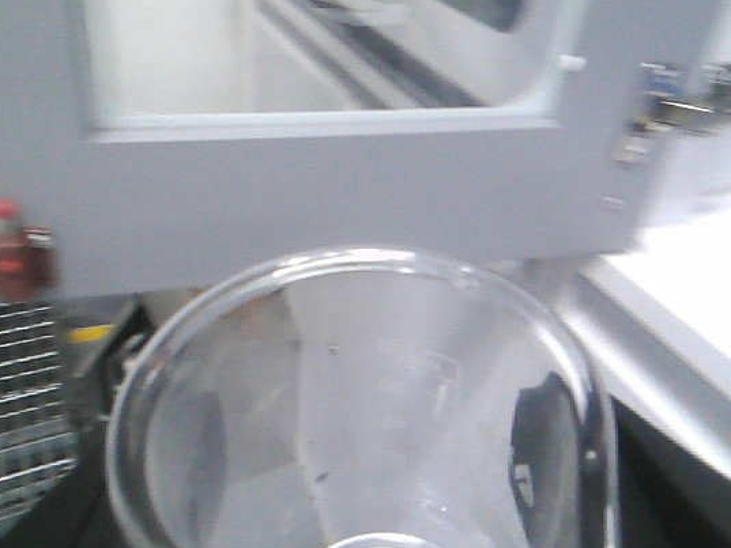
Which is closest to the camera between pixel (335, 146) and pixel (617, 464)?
pixel (617, 464)
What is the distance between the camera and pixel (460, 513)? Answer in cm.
10.9 centimeters
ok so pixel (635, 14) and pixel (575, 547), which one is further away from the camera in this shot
pixel (635, 14)
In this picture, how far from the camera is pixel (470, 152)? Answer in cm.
37.7 centimeters
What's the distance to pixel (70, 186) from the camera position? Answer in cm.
33.3 centimeters
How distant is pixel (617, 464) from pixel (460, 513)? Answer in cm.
2.7 centimeters
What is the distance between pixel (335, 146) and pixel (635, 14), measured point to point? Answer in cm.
17.1 centimeters
